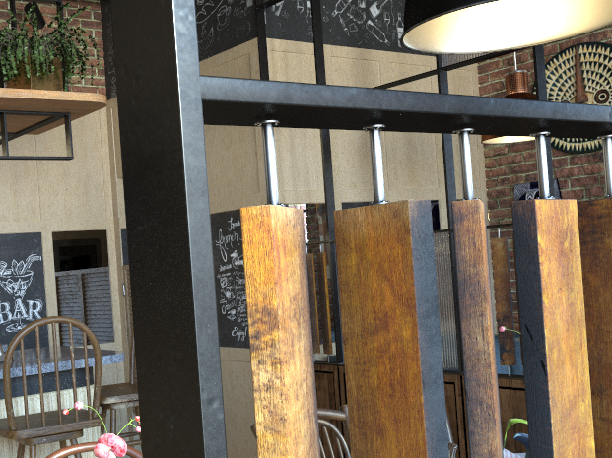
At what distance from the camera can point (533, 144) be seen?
216 inches

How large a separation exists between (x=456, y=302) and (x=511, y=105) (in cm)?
325

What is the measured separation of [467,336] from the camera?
48 centimetres

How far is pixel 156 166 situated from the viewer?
1.20ft

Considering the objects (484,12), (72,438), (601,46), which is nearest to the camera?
(484,12)

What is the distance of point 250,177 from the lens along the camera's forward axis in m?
4.69

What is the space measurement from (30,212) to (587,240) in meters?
5.20

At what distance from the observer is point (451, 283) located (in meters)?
3.73

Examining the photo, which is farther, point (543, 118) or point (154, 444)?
point (543, 118)

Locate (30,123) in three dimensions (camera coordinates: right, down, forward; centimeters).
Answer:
(-139, -54, 427)

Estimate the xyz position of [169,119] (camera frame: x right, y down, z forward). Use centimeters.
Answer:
(-6, -5, 36)

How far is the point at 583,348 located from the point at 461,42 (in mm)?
1935

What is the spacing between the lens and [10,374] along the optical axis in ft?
10.8

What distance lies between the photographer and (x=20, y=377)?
145 inches

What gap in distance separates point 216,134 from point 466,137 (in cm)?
447

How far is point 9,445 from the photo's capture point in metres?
3.61

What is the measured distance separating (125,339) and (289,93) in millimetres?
5564

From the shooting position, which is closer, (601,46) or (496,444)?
(496,444)

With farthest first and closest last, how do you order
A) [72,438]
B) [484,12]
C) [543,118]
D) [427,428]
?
1. [72,438]
2. [484,12]
3. [543,118]
4. [427,428]

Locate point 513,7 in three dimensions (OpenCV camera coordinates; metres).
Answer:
(0.54, -0.58, 2.40)

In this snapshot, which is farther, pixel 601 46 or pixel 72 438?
pixel 601 46

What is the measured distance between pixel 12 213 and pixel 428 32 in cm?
373

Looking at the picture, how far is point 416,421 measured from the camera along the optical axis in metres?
0.44
